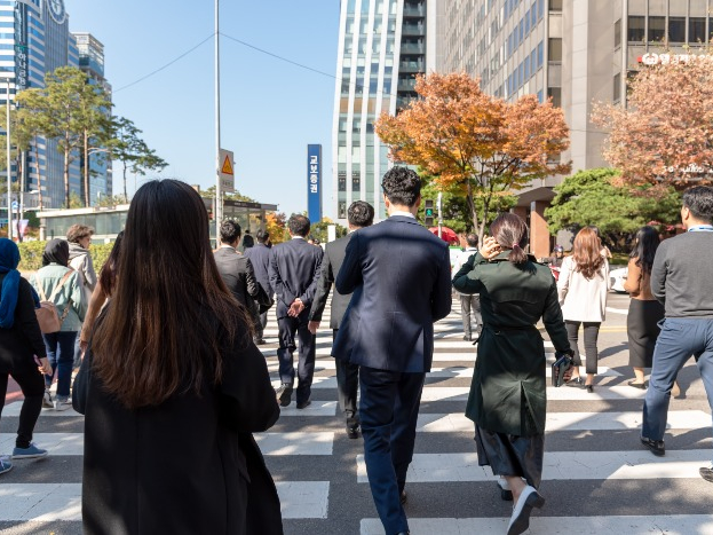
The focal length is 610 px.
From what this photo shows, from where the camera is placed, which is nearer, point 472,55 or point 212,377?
point 212,377

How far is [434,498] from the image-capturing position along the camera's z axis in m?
3.90

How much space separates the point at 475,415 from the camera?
3678 millimetres

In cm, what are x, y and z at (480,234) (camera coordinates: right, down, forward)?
(586, -157, 2879)

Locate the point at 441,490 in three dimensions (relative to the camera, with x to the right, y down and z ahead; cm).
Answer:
(56, 148, 402)

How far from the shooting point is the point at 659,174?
22.2 m

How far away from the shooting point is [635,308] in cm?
656

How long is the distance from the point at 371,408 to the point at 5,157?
1789 inches

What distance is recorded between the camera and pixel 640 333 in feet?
21.5

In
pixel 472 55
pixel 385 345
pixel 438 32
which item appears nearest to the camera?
pixel 385 345

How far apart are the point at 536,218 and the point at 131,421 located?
1651 inches

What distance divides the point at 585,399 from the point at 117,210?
2764cm

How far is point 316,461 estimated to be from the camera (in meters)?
4.61

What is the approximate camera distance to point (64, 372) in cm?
625

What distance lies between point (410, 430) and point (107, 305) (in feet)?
7.03

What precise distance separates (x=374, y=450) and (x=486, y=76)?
160 ft

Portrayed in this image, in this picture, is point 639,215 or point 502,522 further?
point 639,215

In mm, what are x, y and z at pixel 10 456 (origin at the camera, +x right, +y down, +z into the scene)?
(-2633, 1440, 4707)

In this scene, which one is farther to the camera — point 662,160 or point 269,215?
point 269,215

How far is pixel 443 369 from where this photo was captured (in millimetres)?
8133

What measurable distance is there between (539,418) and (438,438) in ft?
5.90

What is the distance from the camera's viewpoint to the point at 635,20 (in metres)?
31.0

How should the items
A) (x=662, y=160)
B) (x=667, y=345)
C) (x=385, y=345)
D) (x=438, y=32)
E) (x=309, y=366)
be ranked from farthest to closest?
(x=438, y=32) > (x=662, y=160) > (x=309, y=366) > (x=667, y=345) > (x=385, y=345)
